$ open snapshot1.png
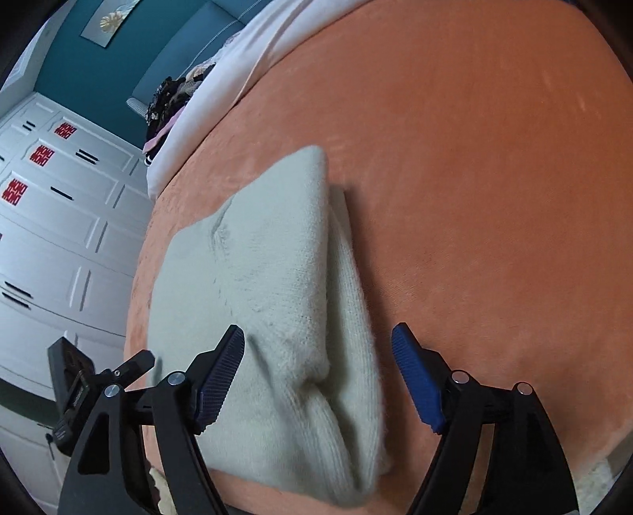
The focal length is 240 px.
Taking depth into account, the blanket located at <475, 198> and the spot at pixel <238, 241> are 17.0 cm apart.
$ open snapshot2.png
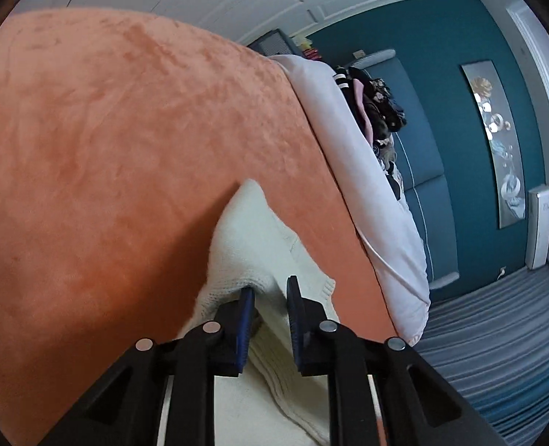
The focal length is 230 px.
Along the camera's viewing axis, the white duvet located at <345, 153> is 61.5 cm out.
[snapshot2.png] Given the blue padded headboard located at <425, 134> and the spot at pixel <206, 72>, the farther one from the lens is the blue padded headboard located at <425, 134>.
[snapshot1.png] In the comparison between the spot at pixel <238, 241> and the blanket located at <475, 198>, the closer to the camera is the blanket located at <475, 198>.
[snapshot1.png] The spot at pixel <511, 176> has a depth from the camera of 11.5 cm.
